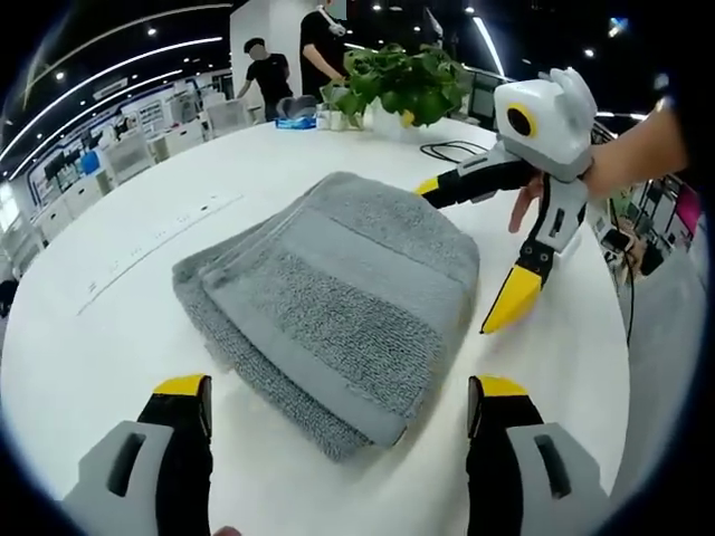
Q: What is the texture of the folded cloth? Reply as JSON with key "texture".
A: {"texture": "fluffy terry with smooth bands"}
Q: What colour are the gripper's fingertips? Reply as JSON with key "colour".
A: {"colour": "yellow"}
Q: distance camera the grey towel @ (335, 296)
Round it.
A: roughly 12 centimeters
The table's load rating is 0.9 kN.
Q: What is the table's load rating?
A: 0.9 kN
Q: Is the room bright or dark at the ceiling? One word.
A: Dark
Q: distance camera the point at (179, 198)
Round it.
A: roughly 32 centimeters
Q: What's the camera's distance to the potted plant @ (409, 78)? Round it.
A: roughly 42 centimeters
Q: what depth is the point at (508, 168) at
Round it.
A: roughly 16 centimeters
